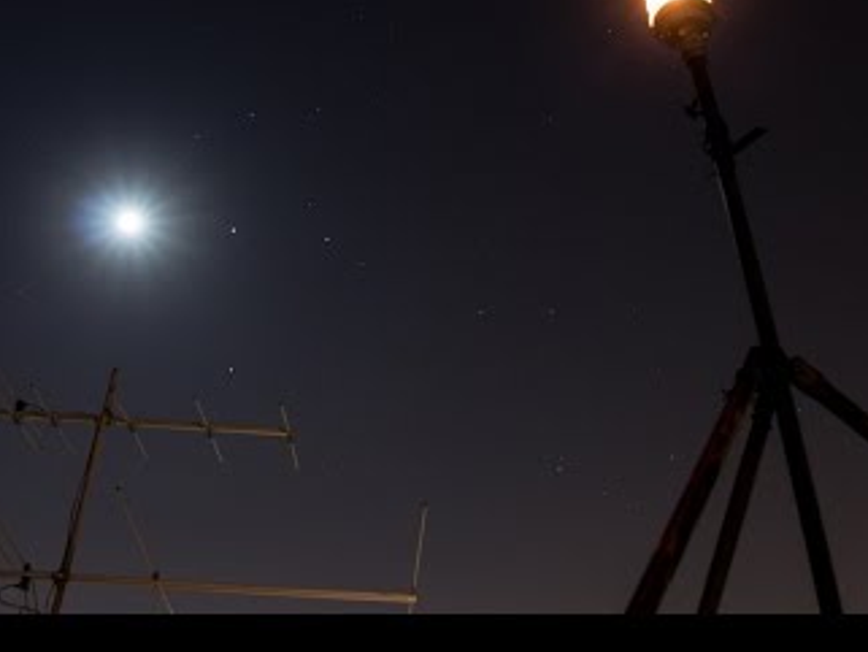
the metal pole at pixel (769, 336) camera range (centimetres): 354
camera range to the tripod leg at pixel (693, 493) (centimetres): 294
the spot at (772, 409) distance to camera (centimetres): 338
